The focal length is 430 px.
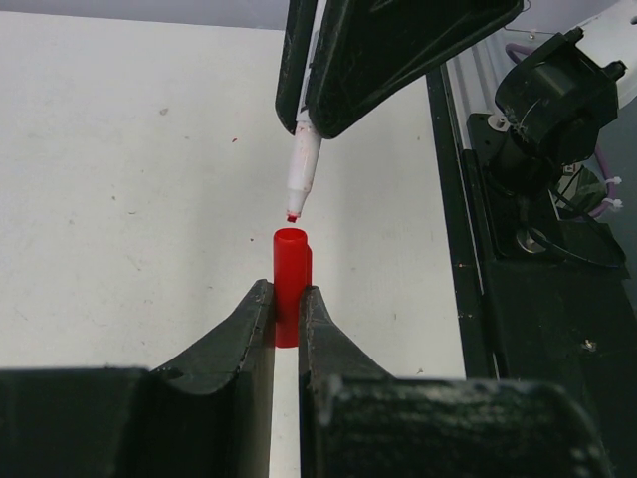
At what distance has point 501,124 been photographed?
0.515 meters

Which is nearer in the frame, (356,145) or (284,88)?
(284,88)

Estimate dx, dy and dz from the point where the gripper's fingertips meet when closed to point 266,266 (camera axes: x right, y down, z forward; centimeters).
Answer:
(-3.8, 0.7, 25.0)

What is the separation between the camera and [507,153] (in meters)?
0.432

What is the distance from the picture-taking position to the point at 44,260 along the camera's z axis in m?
0.385

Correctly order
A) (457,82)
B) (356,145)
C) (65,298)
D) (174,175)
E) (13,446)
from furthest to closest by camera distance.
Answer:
(457,82)
(356,145)
(174,175)
(65,298)
(13,446)

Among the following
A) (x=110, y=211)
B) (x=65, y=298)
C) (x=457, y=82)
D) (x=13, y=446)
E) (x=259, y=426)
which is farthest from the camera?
(x=457, y=82)

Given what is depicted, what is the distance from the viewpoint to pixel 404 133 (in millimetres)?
508

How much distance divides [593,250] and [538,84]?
17.9 cm

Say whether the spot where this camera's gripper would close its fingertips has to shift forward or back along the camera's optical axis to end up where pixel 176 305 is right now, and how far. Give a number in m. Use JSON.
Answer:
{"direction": "forward", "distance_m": 0.223}

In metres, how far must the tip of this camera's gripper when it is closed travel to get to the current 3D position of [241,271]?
0.253

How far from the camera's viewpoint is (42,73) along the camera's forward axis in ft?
1.714

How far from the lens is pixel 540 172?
0.424 meters

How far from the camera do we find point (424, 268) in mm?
411

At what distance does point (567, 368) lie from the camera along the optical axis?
364 mm

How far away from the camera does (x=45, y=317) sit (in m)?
0.357

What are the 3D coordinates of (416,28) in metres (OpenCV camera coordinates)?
(0.030, -0.065, 0.134)

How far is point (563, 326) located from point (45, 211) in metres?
0.499

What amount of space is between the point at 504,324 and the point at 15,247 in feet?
1.486

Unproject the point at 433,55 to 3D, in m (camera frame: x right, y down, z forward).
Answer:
(0.036, -0.058, 0.138)

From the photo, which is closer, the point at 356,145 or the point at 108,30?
the point at 356,145

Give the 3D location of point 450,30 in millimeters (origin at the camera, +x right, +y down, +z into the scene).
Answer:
(43, -68, 141)

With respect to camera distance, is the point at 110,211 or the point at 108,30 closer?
the point at 110,211

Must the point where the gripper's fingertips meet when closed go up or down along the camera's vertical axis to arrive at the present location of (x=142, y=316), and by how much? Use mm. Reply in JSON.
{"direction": "down", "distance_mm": 48}

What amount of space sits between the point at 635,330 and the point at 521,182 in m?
0.166

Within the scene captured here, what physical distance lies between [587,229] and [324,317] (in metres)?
0.433

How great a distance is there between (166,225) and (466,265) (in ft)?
0.964
